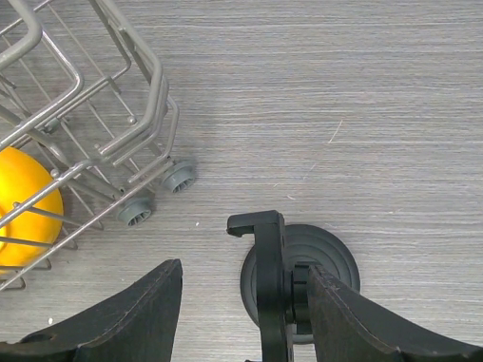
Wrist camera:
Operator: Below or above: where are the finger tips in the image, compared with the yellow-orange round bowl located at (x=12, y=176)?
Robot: The finger tips appear below the yellow-orange round bowl located at (x=12, y=176) in the image.
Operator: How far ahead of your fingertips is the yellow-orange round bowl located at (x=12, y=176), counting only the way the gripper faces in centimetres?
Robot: The fingertips would draw level with the yellow-orange round bowl after a forward move of 12.4 cm.
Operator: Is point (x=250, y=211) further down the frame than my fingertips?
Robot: No.
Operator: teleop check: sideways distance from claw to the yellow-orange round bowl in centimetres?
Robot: The TCP must translate sideways to align with the yellow-orange round bowl, by 17.5 cm left.
